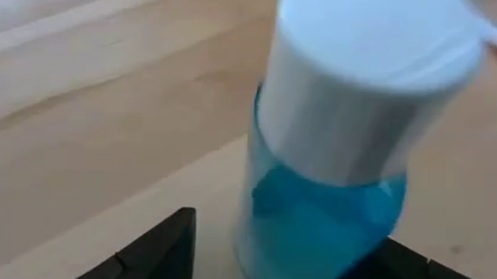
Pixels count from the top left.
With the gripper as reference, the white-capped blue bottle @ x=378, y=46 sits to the right.
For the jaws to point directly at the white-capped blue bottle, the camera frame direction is up.
